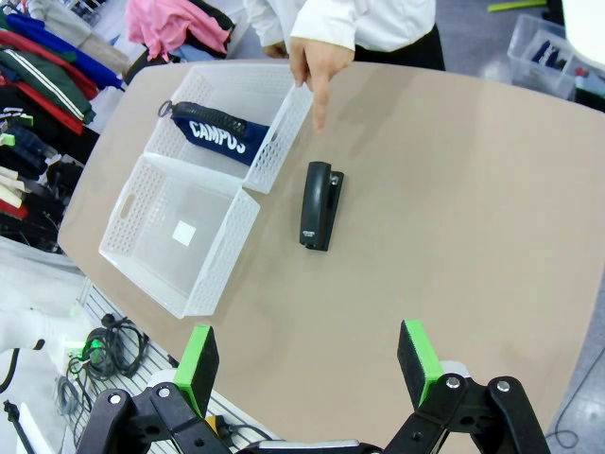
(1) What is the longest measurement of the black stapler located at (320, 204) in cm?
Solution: 11.5 centimeters
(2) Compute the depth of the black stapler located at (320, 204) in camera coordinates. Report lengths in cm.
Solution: 44.8 centimeters
